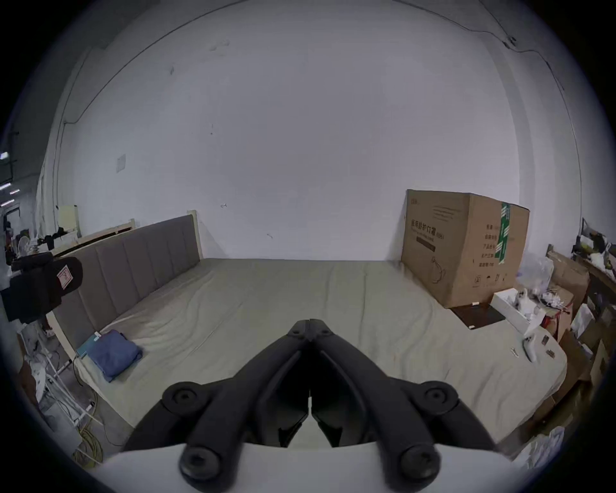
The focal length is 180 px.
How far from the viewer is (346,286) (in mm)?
866

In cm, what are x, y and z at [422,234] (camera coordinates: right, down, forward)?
(63.8, -6.9, 88.4)

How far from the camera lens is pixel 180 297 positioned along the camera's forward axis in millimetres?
727

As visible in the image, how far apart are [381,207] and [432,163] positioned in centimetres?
50.6

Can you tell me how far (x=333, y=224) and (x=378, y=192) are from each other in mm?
357

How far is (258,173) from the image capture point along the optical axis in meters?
1.094

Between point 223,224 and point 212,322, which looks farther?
point 223,224

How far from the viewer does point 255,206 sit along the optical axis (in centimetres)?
116.1

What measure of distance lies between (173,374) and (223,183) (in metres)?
1.142

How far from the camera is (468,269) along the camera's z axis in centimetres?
56.2

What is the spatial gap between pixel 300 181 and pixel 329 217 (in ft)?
0.961

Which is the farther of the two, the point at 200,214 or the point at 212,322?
the point at 200,214

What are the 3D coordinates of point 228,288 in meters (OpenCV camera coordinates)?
(-0.398, 0.208, 0.849)

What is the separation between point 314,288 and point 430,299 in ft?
1.824

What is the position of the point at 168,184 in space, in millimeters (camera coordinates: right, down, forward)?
(-1139, -507, 1149)

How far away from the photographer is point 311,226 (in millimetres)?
1171

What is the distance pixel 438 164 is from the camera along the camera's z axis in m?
0.956

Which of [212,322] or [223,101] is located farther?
[223,101]

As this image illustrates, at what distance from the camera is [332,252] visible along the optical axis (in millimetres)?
1209

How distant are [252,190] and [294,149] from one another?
1.228ft

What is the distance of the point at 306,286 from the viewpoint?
87.8cm
